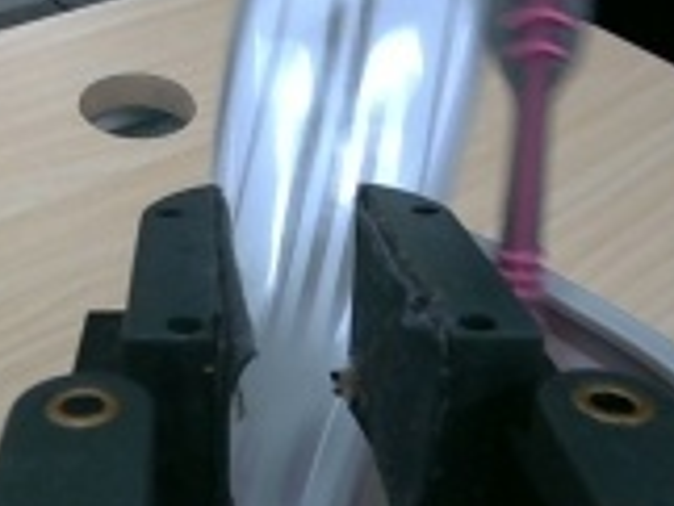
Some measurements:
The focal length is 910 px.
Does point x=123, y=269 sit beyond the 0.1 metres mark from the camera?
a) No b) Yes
b
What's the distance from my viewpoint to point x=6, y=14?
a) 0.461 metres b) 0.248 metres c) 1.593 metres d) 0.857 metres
c
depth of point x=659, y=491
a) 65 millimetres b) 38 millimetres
a
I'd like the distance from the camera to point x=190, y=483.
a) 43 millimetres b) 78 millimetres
b
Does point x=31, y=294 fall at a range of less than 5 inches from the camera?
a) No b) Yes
a
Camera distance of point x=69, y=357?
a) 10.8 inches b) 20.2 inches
a
